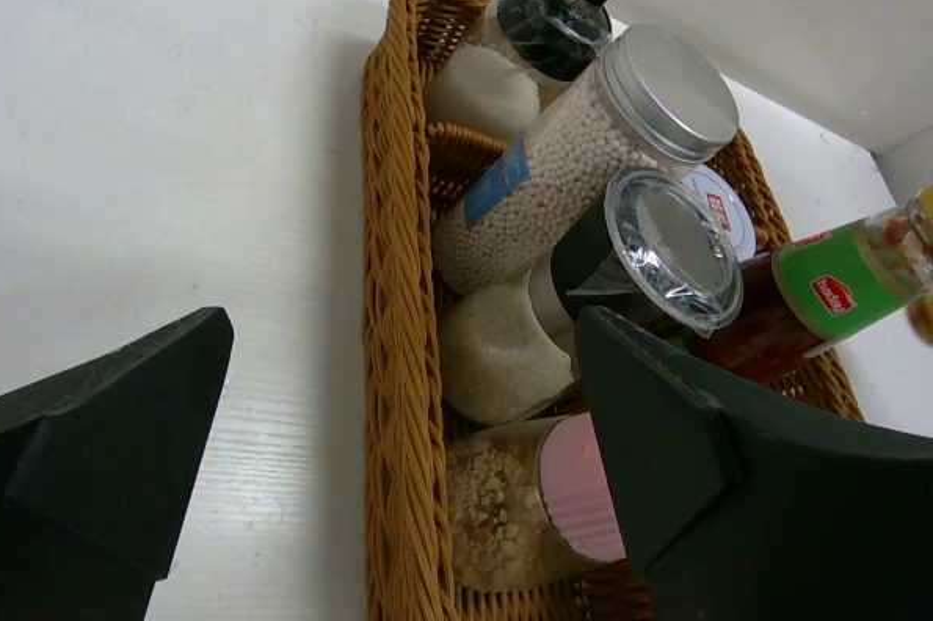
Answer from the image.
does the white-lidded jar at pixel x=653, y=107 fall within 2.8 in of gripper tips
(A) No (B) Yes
A
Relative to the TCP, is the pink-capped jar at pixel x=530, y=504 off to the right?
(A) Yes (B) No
A
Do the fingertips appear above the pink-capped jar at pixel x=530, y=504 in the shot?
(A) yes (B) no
A
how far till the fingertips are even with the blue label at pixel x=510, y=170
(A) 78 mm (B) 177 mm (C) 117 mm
C
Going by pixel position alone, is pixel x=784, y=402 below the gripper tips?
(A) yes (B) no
A
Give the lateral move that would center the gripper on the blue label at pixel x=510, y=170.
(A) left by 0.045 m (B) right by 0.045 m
B
